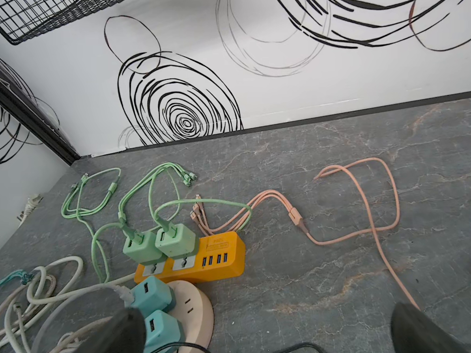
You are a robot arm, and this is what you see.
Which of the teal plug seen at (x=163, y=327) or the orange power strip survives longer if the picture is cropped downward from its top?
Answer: the teal plug
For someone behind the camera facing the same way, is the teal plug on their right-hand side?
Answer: no
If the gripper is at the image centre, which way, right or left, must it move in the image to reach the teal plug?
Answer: left
